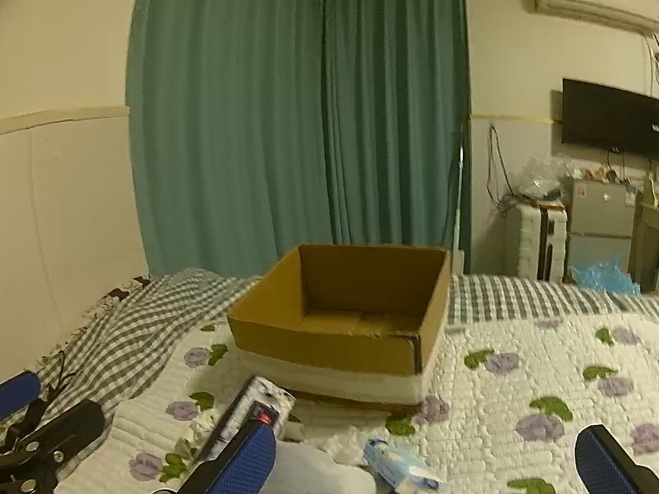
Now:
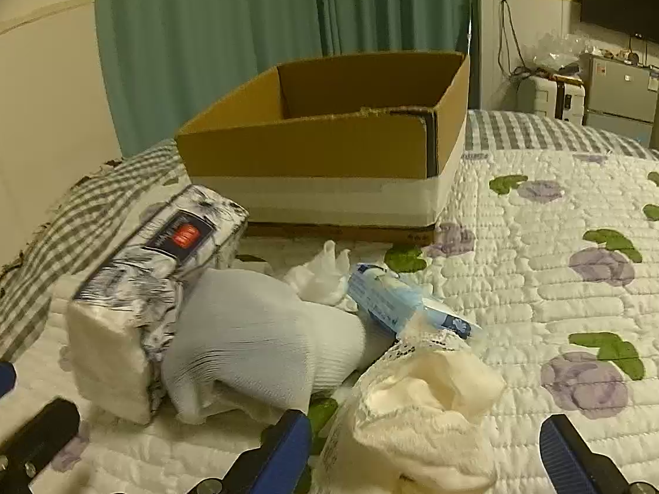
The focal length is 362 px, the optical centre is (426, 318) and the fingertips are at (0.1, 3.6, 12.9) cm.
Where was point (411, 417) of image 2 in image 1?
out of view
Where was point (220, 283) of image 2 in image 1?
[290, 454]
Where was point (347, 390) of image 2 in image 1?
out of view
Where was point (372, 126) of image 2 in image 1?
[376, 344]
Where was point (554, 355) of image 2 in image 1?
out of view
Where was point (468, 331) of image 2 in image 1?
[437, 485]
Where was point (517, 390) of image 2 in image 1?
out of view
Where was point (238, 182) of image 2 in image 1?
[279, 363]
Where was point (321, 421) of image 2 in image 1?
out of view
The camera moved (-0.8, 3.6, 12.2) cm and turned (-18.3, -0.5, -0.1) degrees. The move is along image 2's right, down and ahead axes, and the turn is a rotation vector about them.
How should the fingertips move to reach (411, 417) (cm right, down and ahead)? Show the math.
In image 1: out of view, so can't triangulate
Depth by eye ~ 10.6 cm
Right of the camera = (x - centre x) * depth / focal length = (411 - 426) * 10.6 / 362 = -0.4 cm
Down from the camera = (y - centre y) * depth / focal length = (417 - 318) * 10.6 / 362 = 2.9 cm
From the fingertips = (right, down, depth) - fingertips = (-0.4, 2.9, 10.6) - (0.1, 3.6, 12.9) = (-0.5, -0.7, -2.3) cm
Between the fingers? maybe
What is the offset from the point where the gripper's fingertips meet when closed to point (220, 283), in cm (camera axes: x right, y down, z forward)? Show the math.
In image 1: (290, 454)
Lens distortion: significant, but it mostly cancels in the depth
Without the rotation = (290, 454) rotated by (18.3, 0.5, 0.1) degrees = (302, 332)
Parallax in x = 302 - 220 = 82 px
Pixels from centre = 302 - 426 = -124 px
Depth = (focal length * move right - pixels from centre * move ahead) / parallax = (362 * (-0.8) - (-124) * 12.2) / 82 = (-289.6 - (-1512.8)) / 82 = 1223.2 / 82 = 14.9 cm
Right of the camera ~ -9.6 cm
Down from the camera ~ -1.6 cm
From the fingertips = (right, down, depth) - fingertips = (-9.6, -1.6, 14.9) - (0.1, 3.6, 12.9) = (-9.7, -5.2, 2.0) cm
Between the fingers? no
